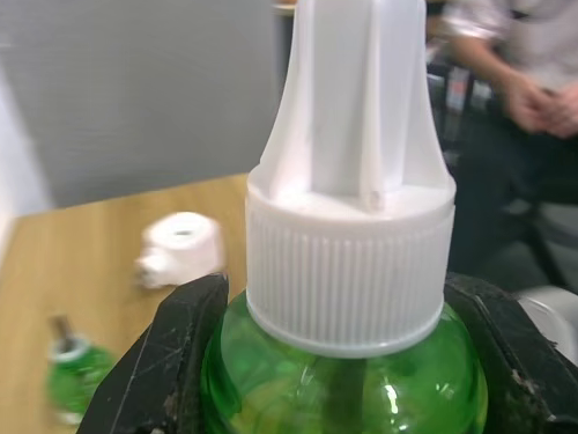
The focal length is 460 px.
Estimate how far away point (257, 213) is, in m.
0.062
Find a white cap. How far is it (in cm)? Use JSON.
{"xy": [350, 208], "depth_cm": 5.6}
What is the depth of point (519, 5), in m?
0.872
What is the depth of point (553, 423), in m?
0.056
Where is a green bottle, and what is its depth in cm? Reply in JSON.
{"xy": [304, 380], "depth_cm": 6.1}
